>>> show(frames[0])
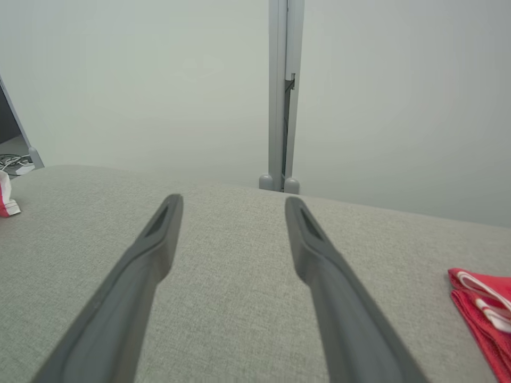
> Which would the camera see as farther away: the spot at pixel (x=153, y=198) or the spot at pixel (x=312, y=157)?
the spot at pixel (x=312, y=157)
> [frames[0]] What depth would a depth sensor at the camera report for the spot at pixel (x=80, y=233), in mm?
around 319 mm
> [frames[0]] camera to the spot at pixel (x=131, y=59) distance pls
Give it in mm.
around 663 mm
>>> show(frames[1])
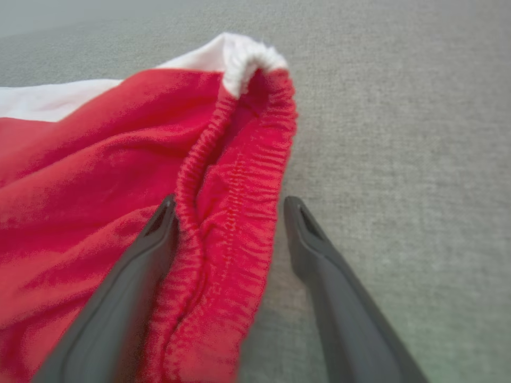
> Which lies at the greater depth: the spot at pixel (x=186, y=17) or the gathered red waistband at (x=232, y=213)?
the spot at pixel (x=186, y=17)
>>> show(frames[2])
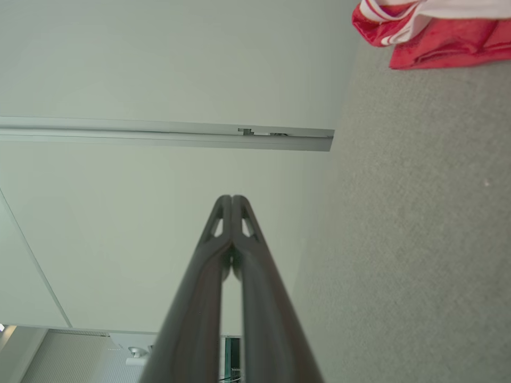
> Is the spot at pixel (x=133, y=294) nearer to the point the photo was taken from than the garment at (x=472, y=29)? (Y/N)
N
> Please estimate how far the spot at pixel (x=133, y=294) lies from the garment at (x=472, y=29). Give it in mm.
around 1241 mm
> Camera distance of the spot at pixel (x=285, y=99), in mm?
around 642 mm
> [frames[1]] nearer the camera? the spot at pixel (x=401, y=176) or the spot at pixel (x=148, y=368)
the spot at pixel (x=148, y=368)
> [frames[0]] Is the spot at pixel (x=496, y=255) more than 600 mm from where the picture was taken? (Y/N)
N
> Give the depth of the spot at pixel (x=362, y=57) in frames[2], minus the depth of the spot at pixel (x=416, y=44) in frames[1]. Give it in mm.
178 mm
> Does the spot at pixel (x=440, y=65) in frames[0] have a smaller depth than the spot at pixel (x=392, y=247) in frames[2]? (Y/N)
N
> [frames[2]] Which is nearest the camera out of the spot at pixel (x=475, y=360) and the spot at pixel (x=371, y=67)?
the spot at pixel (x=475, y=360)
